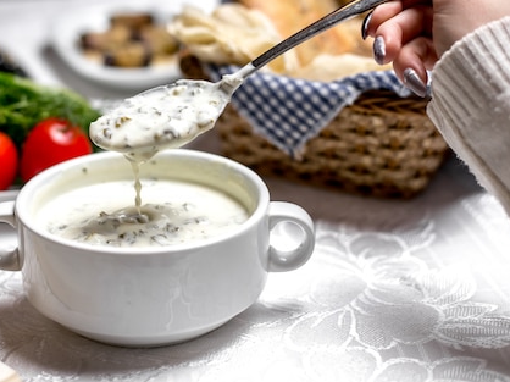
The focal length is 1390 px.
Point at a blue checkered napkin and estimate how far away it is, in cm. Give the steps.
Location: (299, 103)
Edge pixels: (236, 108), (409, 93)
Size in pixels = √((409 - 236)² + (108 - 93)²) = 174 px
True size ≈ 10.7 cm
Depth = focal length × true size / size in pixels = 1390 × 10.7 / 174 = 85.5 cm
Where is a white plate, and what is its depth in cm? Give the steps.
Location: (96, 68)
Edge pixels: (53, 26), (173, 81)
Size in pixels = √((173 - 53)² + (81 - 26)²) = 132 px
True size ≈ 10.3 cm
Depth = focal length × true size / size in pixels = 1390 × 10.3 / 132 = 108.5 cm
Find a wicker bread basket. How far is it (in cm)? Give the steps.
Location: (345, 144)
Edge pixels: (216, 129), (443, 156)
Size in pixels = √((443 - 216)² + (156 - 129)²) = 229 px
True size ≈ 14.2 cm
Depth = focal length × true size / size in pixels = 1390 × 14.2 / 229 = 86.2 cm
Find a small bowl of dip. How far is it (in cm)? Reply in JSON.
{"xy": [145, 244], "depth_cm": 72.4}
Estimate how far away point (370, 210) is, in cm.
86.4
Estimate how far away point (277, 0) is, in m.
1.003
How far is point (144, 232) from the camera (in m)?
0.735
